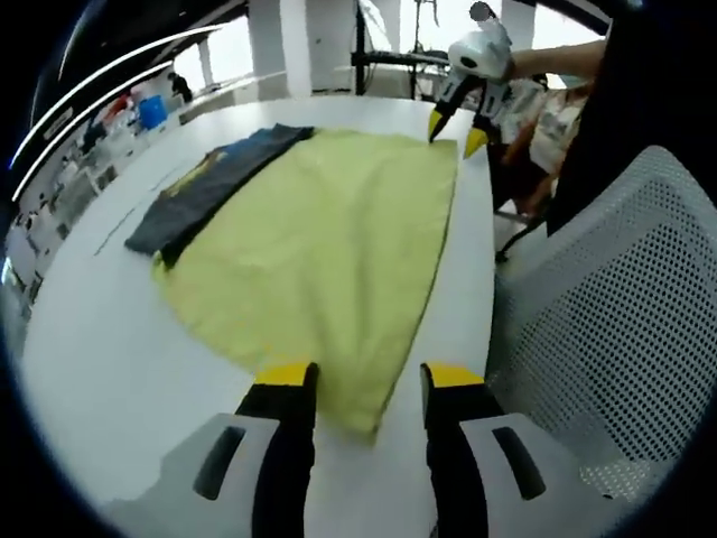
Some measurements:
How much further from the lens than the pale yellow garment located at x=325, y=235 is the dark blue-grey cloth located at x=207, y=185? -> 6.8 centimetres
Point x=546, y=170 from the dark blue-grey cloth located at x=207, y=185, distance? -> 112.4 centimetres
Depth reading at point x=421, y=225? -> 20.3 centimetres
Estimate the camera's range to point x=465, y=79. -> 23.9 centimetres
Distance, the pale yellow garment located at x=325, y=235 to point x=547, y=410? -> 20.9 centimetres
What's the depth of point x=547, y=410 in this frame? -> 9.0 centimetres
